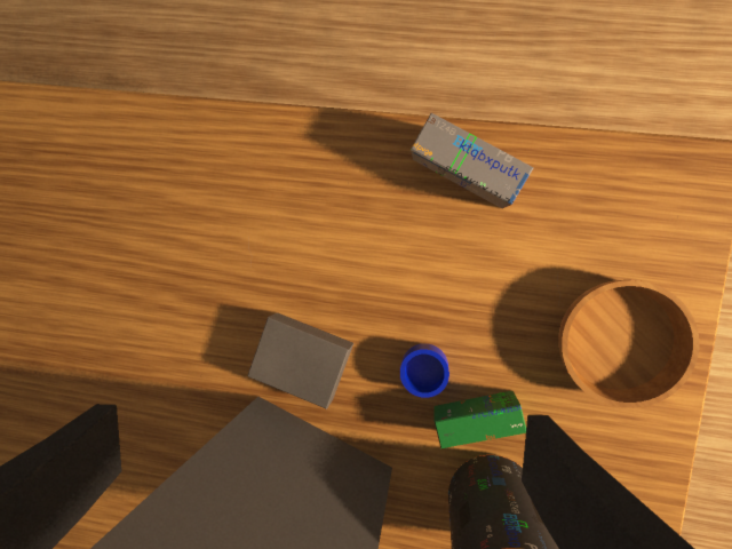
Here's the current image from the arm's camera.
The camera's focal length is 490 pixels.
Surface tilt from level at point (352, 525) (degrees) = 90
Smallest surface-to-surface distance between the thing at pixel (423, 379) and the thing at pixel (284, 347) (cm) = 4.0
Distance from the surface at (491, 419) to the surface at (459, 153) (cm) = 18.3
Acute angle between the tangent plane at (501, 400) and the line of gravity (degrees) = 0
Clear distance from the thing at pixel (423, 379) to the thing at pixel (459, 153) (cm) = 11.5
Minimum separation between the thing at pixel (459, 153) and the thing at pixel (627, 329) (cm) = 8.1
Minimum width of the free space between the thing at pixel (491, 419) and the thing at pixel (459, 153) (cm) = 13.7
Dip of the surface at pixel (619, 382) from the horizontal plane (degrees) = 0
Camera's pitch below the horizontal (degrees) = 81
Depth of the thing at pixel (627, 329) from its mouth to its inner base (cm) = 2.0
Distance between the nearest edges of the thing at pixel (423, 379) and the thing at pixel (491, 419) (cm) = 1.4
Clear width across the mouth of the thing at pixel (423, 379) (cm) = 2.9
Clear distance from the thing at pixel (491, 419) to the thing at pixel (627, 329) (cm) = 4.0
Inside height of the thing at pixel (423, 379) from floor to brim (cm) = 1.6
